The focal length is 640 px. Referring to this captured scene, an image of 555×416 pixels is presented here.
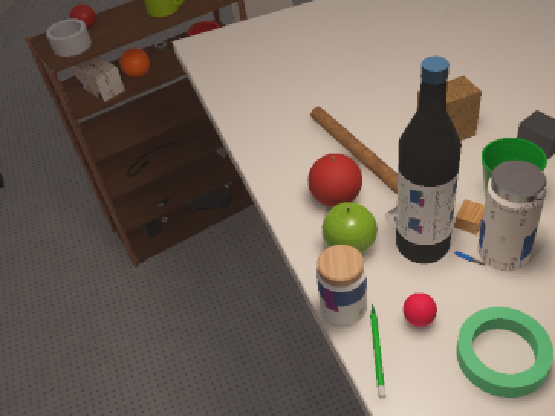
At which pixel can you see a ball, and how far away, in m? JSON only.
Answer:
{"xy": [419, 309], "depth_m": 0.787}

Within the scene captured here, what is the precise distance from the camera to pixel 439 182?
772 mm

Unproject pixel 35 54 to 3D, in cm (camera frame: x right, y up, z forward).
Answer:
(-64.3, 41.2, 175.3)

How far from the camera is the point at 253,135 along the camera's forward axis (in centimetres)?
111.9

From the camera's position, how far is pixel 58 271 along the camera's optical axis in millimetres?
2175

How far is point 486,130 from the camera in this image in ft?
3.47

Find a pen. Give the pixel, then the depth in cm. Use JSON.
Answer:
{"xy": [376, 354], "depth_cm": 78.6}

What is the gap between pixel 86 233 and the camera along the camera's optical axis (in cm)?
228.3

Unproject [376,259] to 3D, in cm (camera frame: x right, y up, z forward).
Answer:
(14.1, -7.2, 89.9)

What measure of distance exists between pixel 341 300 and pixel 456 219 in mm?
236

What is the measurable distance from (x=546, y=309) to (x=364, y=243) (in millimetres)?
248

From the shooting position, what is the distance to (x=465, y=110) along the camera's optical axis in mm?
1003

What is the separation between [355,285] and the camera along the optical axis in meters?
0.77

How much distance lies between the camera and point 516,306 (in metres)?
0.82

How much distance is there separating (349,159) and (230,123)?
291 mm
